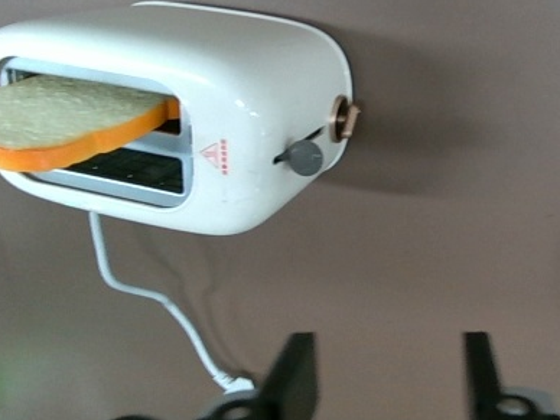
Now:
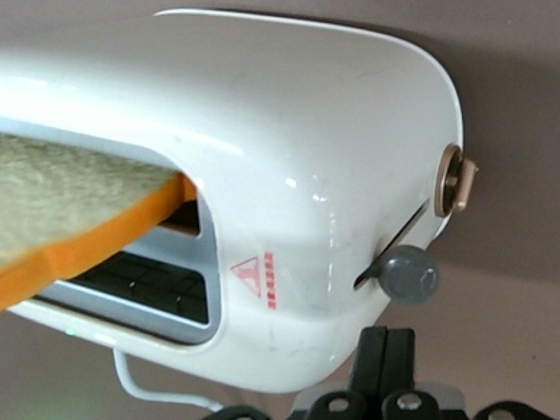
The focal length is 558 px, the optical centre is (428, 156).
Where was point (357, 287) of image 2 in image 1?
[275, 163]
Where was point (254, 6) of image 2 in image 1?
[207, 1]
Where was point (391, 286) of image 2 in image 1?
[295, 165]
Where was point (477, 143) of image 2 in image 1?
[361, 98]
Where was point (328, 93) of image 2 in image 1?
[259, 53]
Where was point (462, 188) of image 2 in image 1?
[348, 122]
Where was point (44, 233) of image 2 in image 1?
[91, 125]
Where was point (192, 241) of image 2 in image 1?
[175, 139]
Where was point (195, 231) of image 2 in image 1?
[177, 132]
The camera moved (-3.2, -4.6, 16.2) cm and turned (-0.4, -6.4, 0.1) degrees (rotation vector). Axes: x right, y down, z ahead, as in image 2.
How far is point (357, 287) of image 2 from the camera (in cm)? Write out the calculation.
Same point in image 1: (275, 163)
Lens distortion: small
With the camera's turn undone = (275, 163) rotated by (0.4, 6.4, -0.1) degrees = (340, 159)
Shift in y = 159 - 287 = -128 px
Pixels from centre = 159 - 156 = 3 px
Depth = (focal length · move down - pixels from centre · move ahead) / shift = (558 · (-4.6) - 3 · 16.2) / (-128) = (-2566.8 - 48.6) / (-128) = -2615.4 / (-128) = 20.4 cm
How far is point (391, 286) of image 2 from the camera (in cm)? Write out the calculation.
Same point in image 1: (295, 165)
Lens distortion: small
With the camera's turn undone = (295, 165) rotated by (0.4, 6.4, -0.1) degrees = (359, 161)
Shift in y = 161 - 286 = -125 px
Pixels from centre = 161 - 156 = 5 px
Depth = (focal length · move down - pixels from centre · move ahead) / shift = (558 · (-4.6) - 5 · 16.2) / (-125) = (-2566.8 - 81) / (-125) = -2647.8 / (-125) = 21.2 cm
